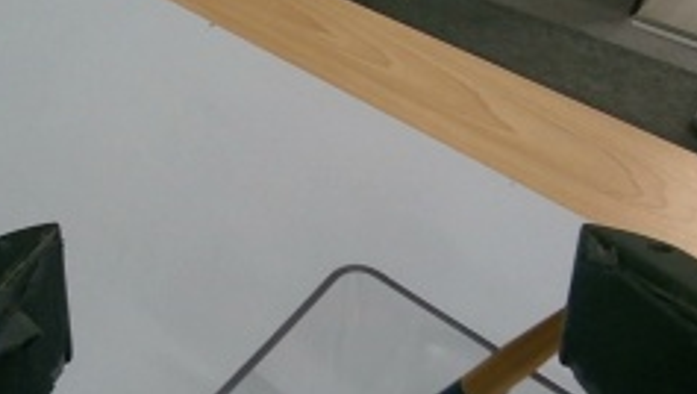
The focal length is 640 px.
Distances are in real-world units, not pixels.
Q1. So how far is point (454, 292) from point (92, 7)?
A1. About 284mm.

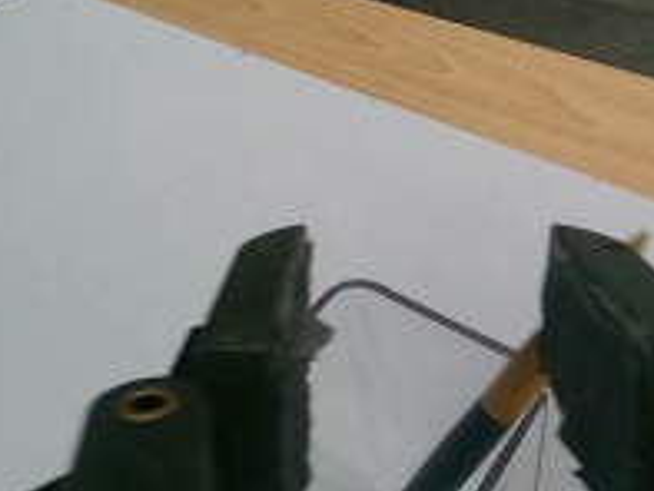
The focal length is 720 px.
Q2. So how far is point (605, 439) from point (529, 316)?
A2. About 176mm.

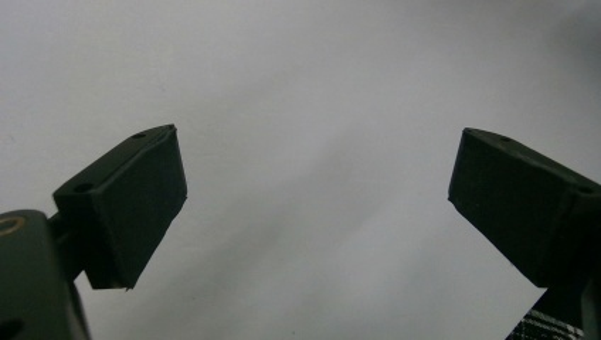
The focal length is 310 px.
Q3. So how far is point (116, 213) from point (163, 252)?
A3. About 84mm.

